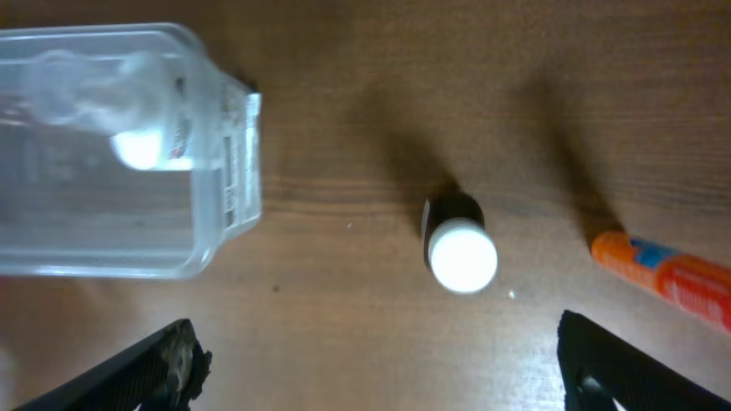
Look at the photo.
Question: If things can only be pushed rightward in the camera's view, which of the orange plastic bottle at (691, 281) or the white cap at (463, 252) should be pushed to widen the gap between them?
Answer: The orange plastic bottle

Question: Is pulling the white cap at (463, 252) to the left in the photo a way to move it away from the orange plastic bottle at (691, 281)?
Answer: Yes

